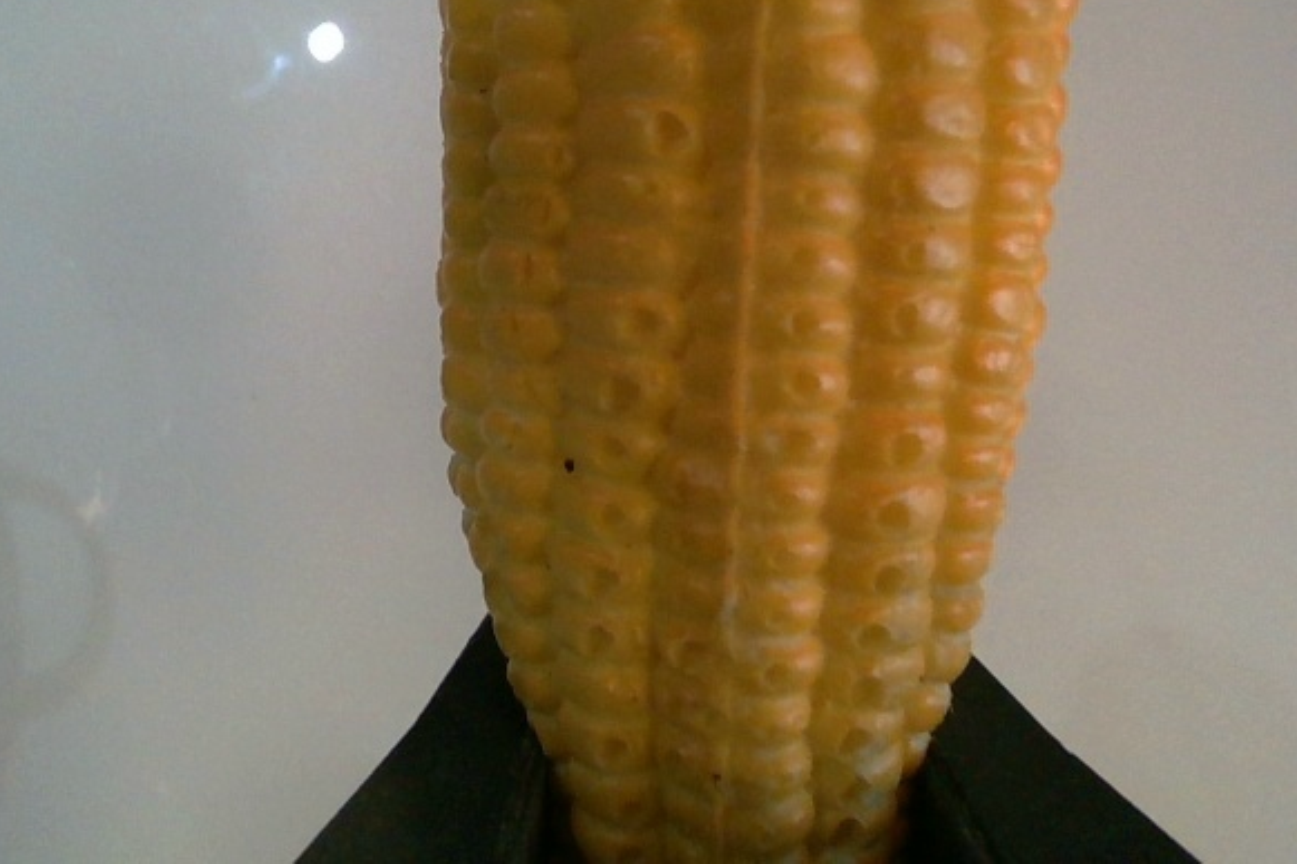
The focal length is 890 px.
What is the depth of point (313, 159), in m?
0.32
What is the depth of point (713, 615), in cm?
6.2
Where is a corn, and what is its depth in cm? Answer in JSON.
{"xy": [760, 48], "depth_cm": 5.8}
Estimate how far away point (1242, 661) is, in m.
0.26
